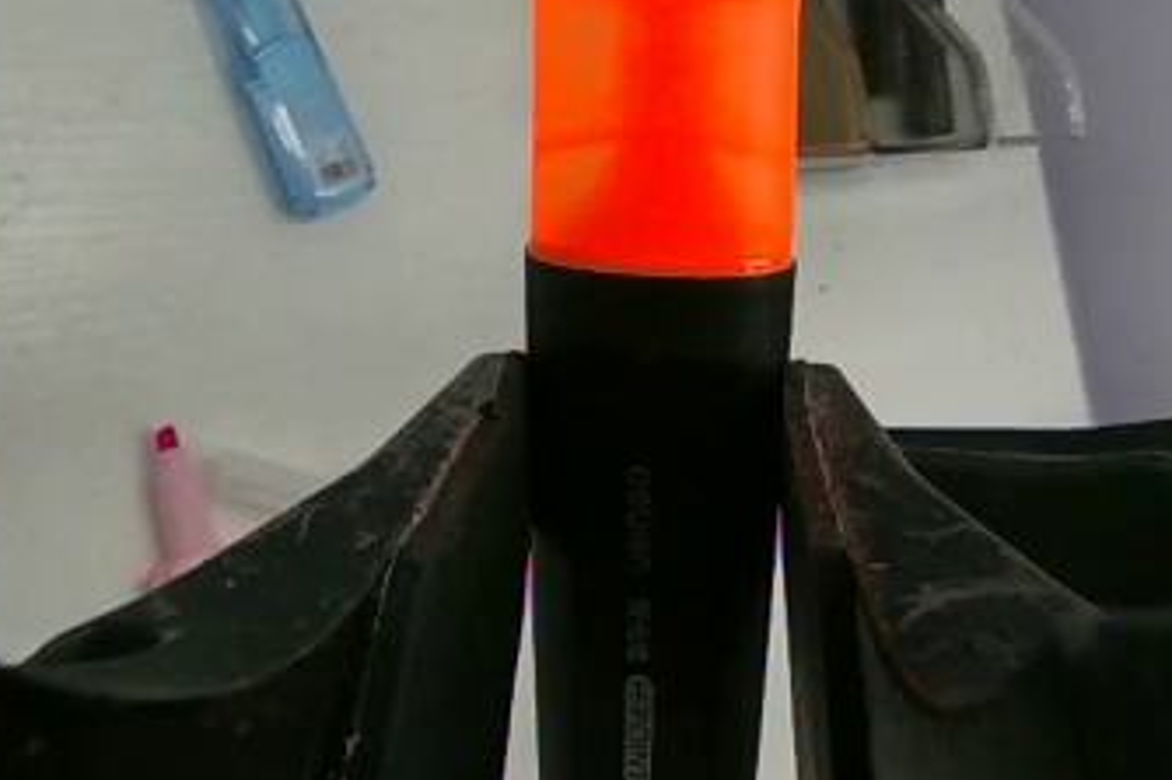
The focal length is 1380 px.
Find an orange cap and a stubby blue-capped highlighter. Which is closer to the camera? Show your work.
Orange cap: at (659, 29), depth ~ 12.8 cm
Stubby blue-capped highlighter: at (281, 75), depth ~ 37.1 cm
Compare the depths: 12.8 < 37.1
Closer: orange cap
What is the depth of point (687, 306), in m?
0.13
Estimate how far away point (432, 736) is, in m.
0.08
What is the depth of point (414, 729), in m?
0.08
